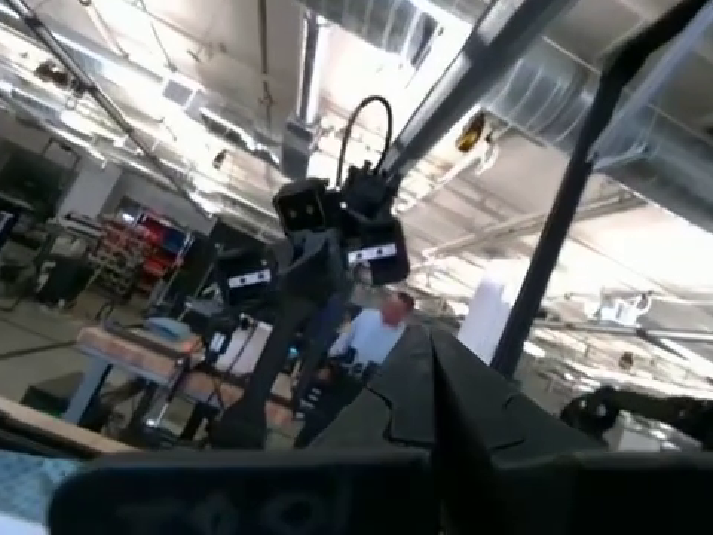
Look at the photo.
**From the camera, how far is point (259, 48)? Roughly is fine.**
Close to 3.5 m.

**Which is the more faraway one, point (403, 378) or point (137, 240)?**
Point (137, 240) is more distant.

**Range to point (618, 24)? Roughly is fine.**
Approximately 2.0 m.

**Depth reading at point (514, 101)? Roughly is fine.**
I'd estimate 2.1 m.

**Estimate the camera's range to point (113, 107). Roughly is fine.**
I'd estimate 4.8 m.

**what is distance of point (219, 143) to the camera
Roughly is fine.**
Depth: 5.0 m.

**Measure point (259, 48) to point (137, 240), straight line. Roughly is fine.**
Around 2.3 m, point to point.

